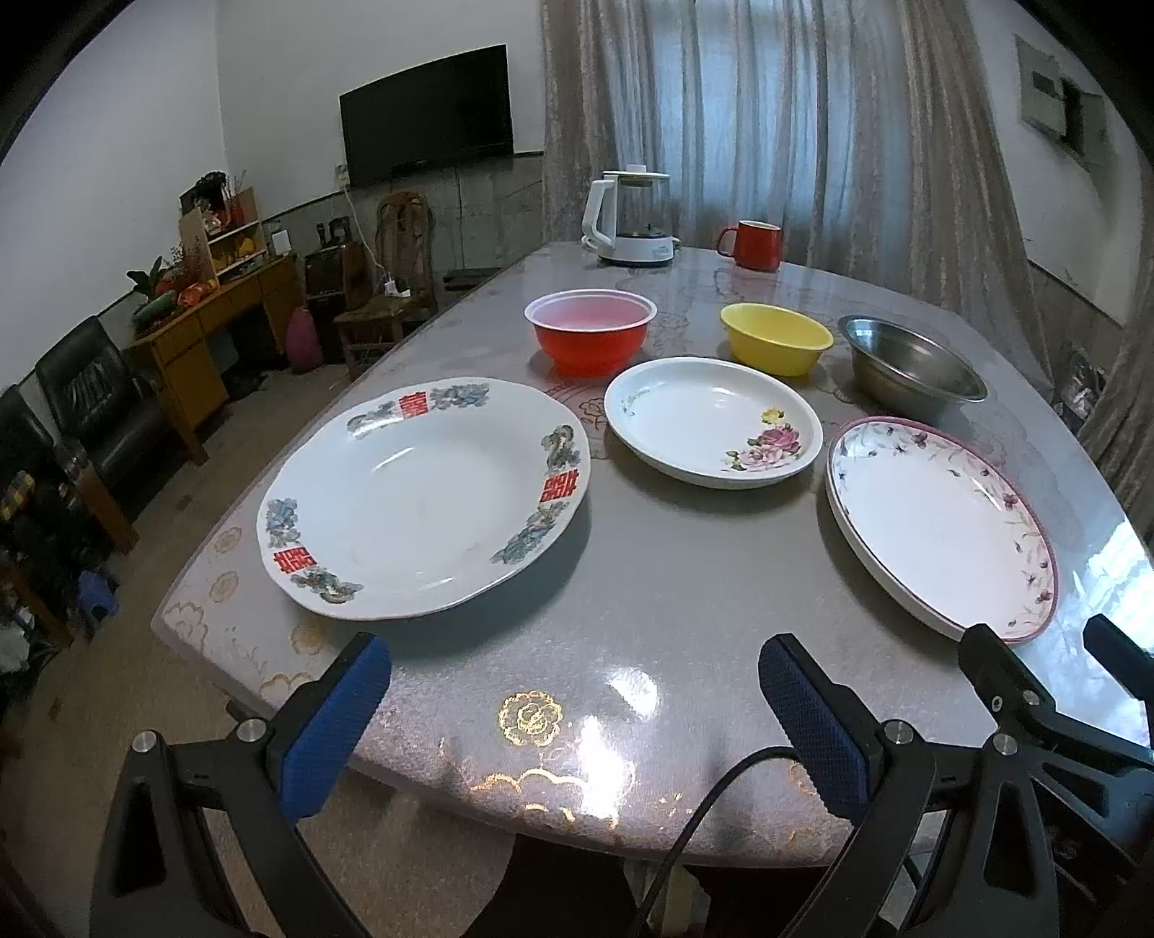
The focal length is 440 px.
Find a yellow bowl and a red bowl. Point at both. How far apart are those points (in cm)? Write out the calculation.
Yellow bowl: pixel (775, 348), depth ≈ 34.5 cm
Red bowl: pixel (589, 341), depth ≈ 33.4 cm
Offset in the image plane ≈ 16.5 cm
Depth offset = 34.5 − 33.4 = 1.1 cm
Distance = √(offset in the image plane² + depth offset²) = √(16.5² + 1.1²) = 16.5 cm
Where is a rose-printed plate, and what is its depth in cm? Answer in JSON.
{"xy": [710, 423], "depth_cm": 30.9}
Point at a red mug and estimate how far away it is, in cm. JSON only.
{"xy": [751, 244], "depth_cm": 65.1}
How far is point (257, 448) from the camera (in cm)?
179.2
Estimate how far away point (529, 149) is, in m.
1.551
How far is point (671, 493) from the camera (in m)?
0.265
